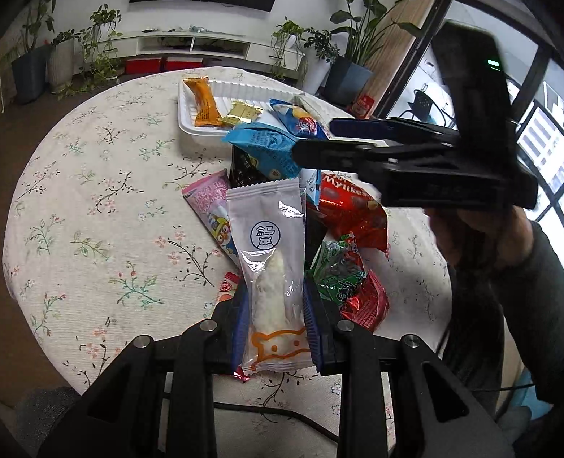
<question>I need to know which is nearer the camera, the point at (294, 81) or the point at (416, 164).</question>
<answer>The point at (416, 164).</answer>
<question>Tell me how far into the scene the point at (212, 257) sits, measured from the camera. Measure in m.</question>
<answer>0.168 meters.</answer>
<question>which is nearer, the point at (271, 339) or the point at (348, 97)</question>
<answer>The point at (271, 339).</answer>
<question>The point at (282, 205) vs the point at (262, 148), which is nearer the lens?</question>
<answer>The point at (282, 205).</answer>
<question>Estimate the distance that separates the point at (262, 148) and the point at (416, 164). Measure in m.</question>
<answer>0.119 meters.</answer>
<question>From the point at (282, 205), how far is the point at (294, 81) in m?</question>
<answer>2.388 meters.</answer>
